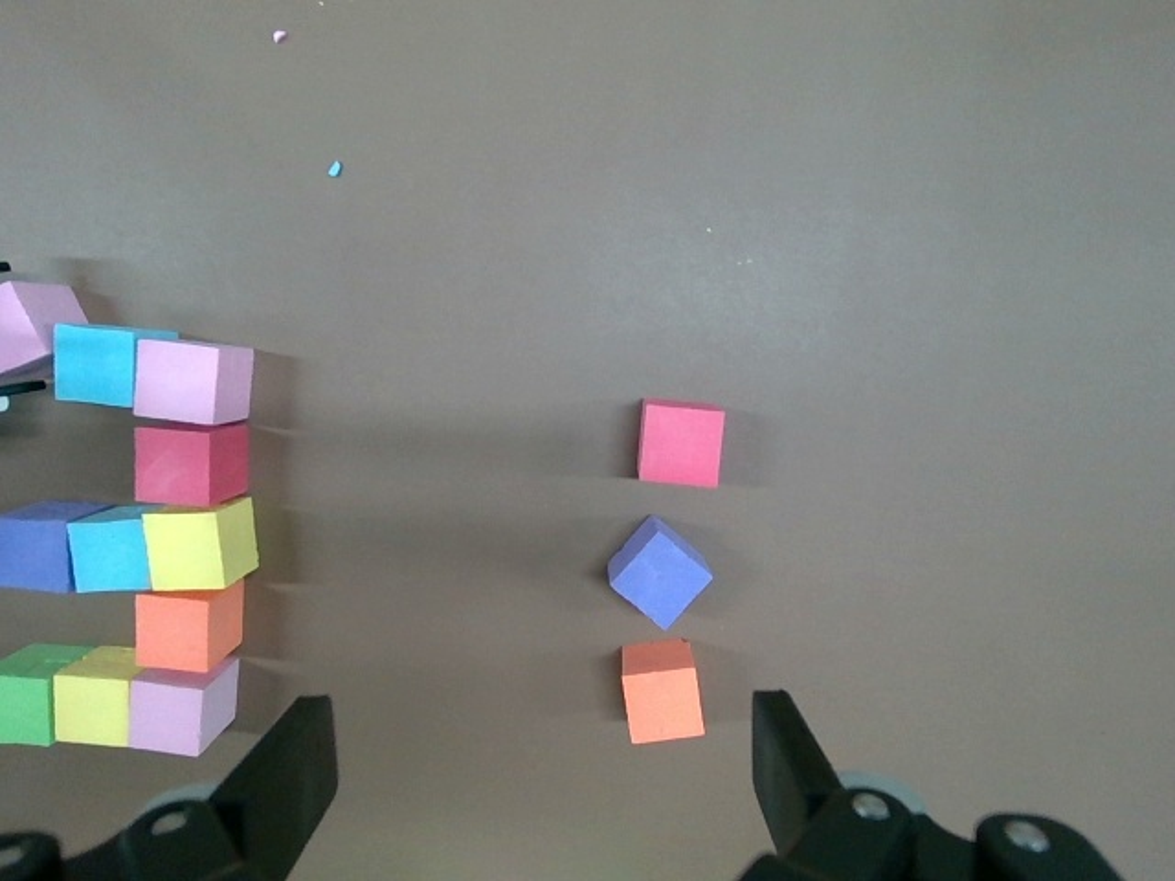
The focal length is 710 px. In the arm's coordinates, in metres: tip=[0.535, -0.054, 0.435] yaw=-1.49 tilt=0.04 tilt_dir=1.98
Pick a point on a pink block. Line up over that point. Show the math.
Pink block: at (680, 432)
Going straight down, the gripper lands at: (595, 446)
Gap right in the image ≈ 0.065 m
Gap up in the image ≈ 0.019 m
Image right, in the arm's axes = (cos(yaw), sin(yaw)) = (cos(-1.49), sin(-1.49)) = (0.081, -0.997)
Image up, in the arm's axes = (-sin(yaw), cos(yaw)) = (0.997, 0.081)
Move = gap right * image right + gap up * image up = 0.065 * (0.081, -0.997) + 0.019 * (0.997, 0.081) = (0.024, -0.063) m
Goal = tip + move = (0.535, -0.054) + (0.024, -0.063) = (0.559, -0.117) m
Length of the move = sqrt(0.024^2 + (-0.063)^2) = 0.067 m
Lined up to begin with (within 0.02 m)? 0.067 >= 0.02, so no
